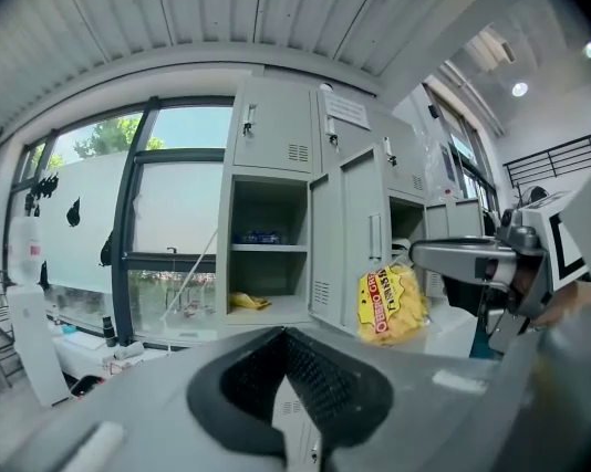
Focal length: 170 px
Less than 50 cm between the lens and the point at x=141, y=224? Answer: No.
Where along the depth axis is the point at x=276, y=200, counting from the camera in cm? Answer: 78.1 cm.
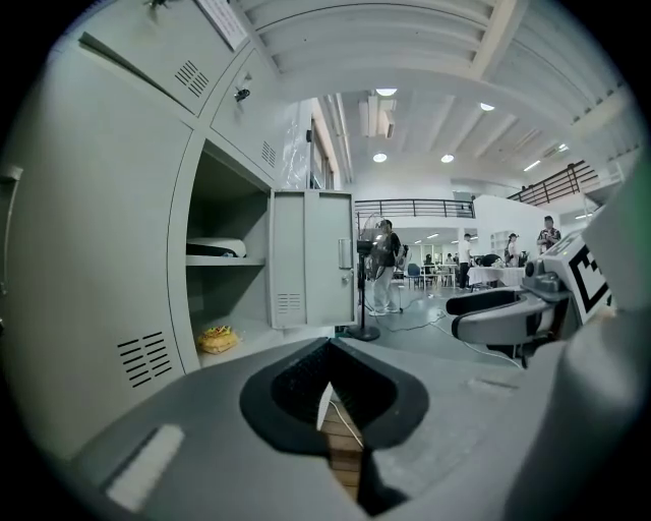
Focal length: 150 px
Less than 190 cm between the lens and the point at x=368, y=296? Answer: No.
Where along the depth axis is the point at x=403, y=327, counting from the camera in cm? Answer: 182.6 cm.
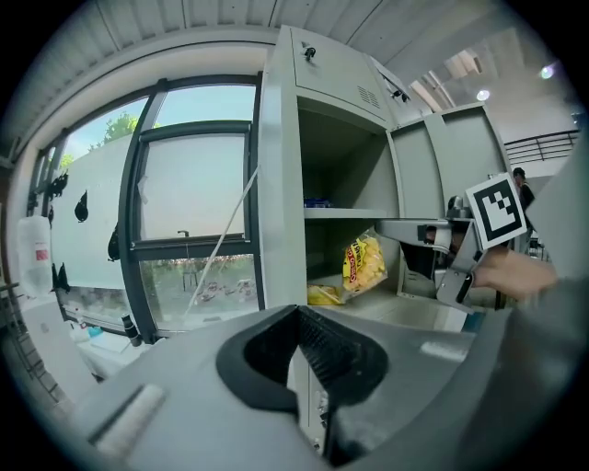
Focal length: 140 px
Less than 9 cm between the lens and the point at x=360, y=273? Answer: No.
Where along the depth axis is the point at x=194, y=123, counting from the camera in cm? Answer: 68.3 cm.
